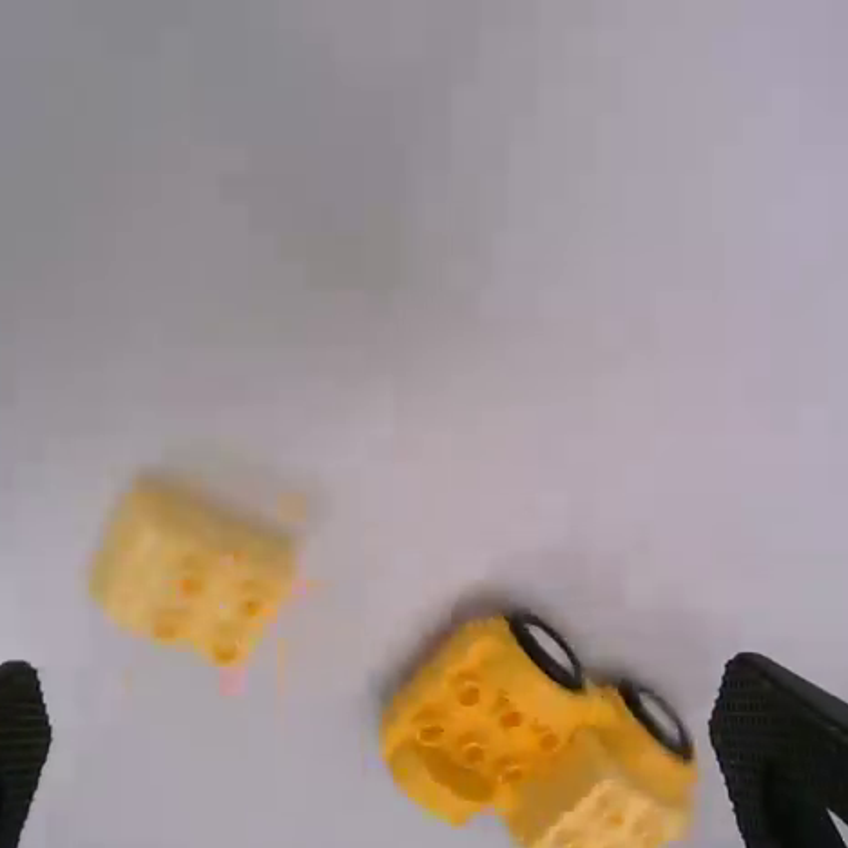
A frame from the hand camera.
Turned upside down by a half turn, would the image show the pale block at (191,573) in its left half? No
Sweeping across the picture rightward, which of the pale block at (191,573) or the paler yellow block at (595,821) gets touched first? The pale block
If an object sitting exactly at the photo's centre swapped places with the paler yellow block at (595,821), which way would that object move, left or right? Right
